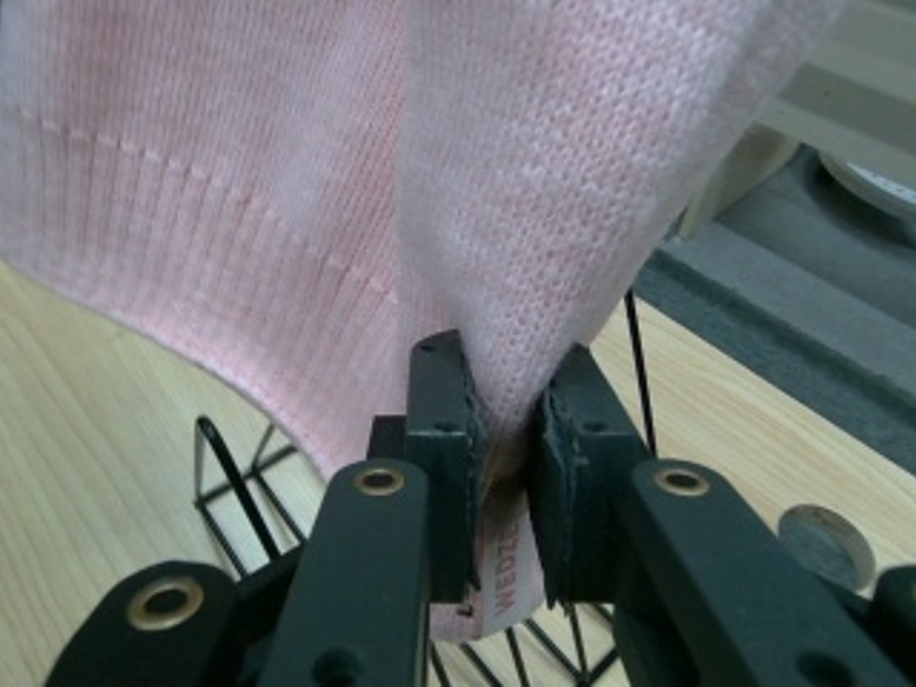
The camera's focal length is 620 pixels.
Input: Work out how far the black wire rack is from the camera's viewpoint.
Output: 0.287 metres
